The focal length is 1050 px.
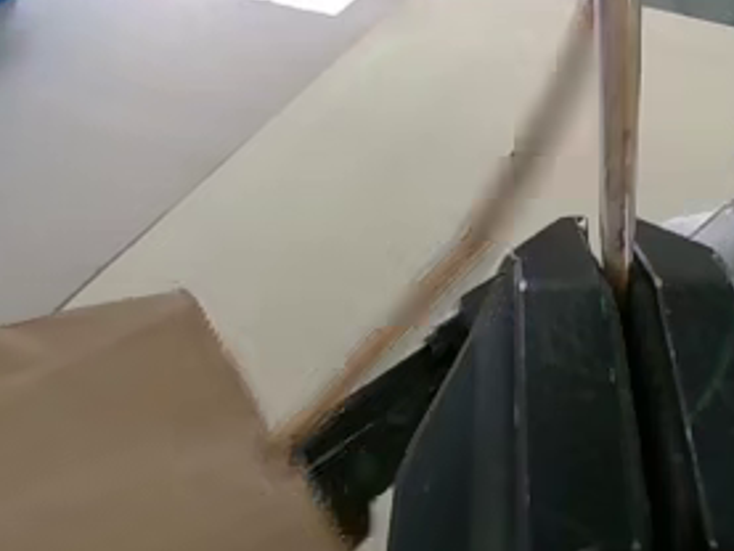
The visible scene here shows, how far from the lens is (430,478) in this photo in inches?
2.59

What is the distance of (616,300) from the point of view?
7.9 cm

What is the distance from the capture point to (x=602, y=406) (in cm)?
6.6

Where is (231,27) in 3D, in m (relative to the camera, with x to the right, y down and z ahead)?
(-0.075, -0.139, 0.593)

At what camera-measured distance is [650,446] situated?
6.6 cm

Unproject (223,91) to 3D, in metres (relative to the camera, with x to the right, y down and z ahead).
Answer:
(-0.070, -0.092, 0.530)

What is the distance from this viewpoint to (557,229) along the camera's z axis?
83 millimetres

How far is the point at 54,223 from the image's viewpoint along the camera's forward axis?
1.405 ft

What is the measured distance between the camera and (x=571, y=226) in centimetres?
8.3

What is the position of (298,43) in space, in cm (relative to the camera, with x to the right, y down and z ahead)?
(-3.7, -12.9, 58.2)

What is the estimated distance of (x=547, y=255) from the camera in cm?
7.9

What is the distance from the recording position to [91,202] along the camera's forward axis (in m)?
0.442
